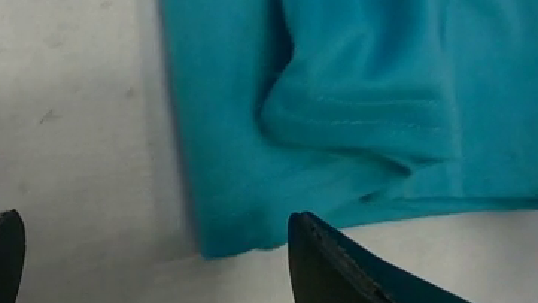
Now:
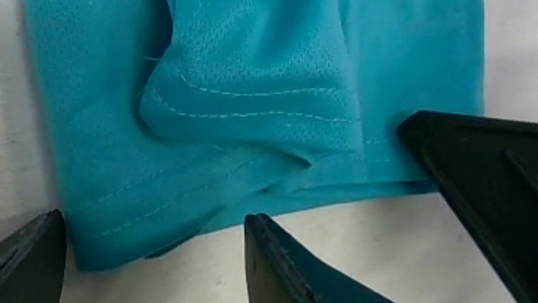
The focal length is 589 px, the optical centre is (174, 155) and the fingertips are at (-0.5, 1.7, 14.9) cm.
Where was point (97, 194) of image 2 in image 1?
[220, 191]
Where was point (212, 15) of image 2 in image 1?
[327, 36]
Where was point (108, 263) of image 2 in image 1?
[224, 252]
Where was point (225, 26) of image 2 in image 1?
[338, 45]
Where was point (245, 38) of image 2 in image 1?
[355, 55]
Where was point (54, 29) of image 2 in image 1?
[189, 47]
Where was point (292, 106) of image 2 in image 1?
[397, 116]
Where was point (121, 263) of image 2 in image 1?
[236, 253]
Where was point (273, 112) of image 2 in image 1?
[379, 121]
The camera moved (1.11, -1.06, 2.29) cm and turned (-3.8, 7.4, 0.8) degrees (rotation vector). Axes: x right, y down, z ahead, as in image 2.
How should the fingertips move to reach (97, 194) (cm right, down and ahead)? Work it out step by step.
Match in image 1: (220, 191)
Lens distortion: small
With the camera's turn undone = (220, 191) rotated by (3.8, -7.4, -0.8) degrees = (144, 152)
Parallax in x = 144 − 97 = 47 px
Pixels from centre = 144 − 174 = -30 px
Depth = (focal length × move right − pixels from centre × move ahead) ÷ parallax = (589 × 1.11 − (-30) × 2.29) ÷ 47 = (653.79 − (-68.7)) ÷ 47 = 722.49 ÷ 47 = 15.4 cm
Right of the camera = (x − centre x) × depth ÷ focal length = (97 − 174) × 15.4 ÷ 589 = -2.0 cm
Down from the camera = (y − centre y) × depth ÷ focal length = (194 − 155) × 15.4 ÷ 589 = 1.0 cm
Offset = (right, down, depth) − fingertips = (-2.0, 1.0, 15.4) − (-0.5, 1.7, 14.9) = (-1.5, -0.7, 0.5) cm
Would closing now pinch that exact spot? maybe
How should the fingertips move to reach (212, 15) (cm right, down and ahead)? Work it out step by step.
Match in image 1: (327, 36)
Lens distortion: small
With the camera's turn undone = (327, 36) rotated by (3.8, -7.4, -0.8) degrees = (248, -3)
Parallax in x = 248 − 212 = 36 px
Pixels from centre = 248 − 174 = 74 px
Depth = (focal length × move right − pixels from centre × move ahead) ÷ parallax = (589 × 1.11 − 74 × 2.29) ÷ 36 = (653.79 − 169.46) ÷ 36 = 484.33 ÷ 36 = 13.5 cm
Right of the camera = (x − centre x) × depth ÷ focal length = (212 − 174) × 13.5 ÷ 589 = 0.9 cm
Down from the camera = (y − centre y) × depth ÷ focal length = (15 − 155) × 13.5 ÷ 589 = -3.2 cm
Offset = (right, down, depth) − fingertips = (0.9, -3.2, 13.5) − (-0.5, 1.7, 14.9) = (1.4, -4.9, -1.4) cm
Would closing now pinch that exact spot? no
